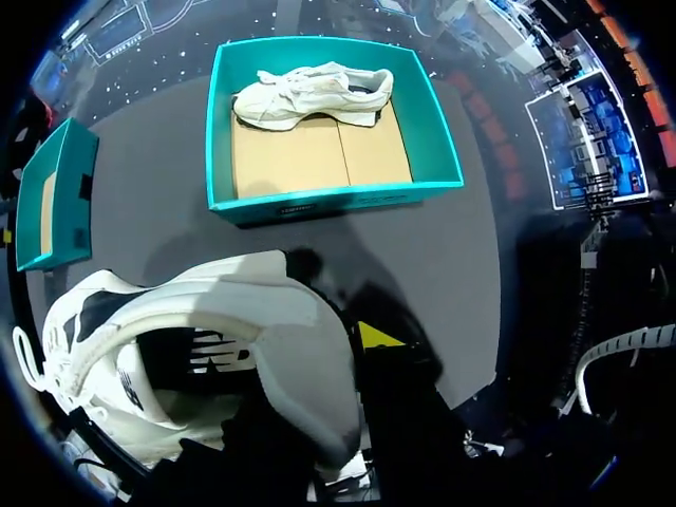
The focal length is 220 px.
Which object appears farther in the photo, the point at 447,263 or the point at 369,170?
the point at 447,263

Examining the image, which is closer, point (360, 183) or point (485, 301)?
point (360, 183)

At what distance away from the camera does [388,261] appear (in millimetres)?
432

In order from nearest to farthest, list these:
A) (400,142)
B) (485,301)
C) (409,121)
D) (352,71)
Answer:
(352,71), (409,121), (400,142), (485,301)

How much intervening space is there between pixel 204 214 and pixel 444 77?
76.1 cm

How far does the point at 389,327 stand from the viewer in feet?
1.405

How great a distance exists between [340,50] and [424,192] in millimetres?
308

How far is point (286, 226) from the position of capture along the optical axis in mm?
384

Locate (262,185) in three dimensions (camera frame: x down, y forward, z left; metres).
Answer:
(-0.102, 0.368, 0.141)

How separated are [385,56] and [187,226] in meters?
0.500

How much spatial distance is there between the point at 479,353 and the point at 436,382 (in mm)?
162

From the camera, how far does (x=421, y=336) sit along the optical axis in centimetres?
44.9

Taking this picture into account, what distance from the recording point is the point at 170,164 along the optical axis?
0.323 metres

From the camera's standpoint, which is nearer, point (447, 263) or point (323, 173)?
point (323, 173)

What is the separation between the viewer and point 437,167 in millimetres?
362

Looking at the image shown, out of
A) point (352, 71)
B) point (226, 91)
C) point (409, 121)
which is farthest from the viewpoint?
point (409, 121)

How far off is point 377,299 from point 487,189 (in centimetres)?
43.9

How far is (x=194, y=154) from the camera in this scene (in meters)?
0.338

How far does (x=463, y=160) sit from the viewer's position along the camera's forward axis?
0.503 meters

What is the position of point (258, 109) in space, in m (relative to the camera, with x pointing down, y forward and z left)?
(-0.225, 0.309, 0.142)

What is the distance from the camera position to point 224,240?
354 mm

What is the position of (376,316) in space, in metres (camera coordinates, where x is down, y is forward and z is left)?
(0.144, 0.422, -0.066)

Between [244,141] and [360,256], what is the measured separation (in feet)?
1.017
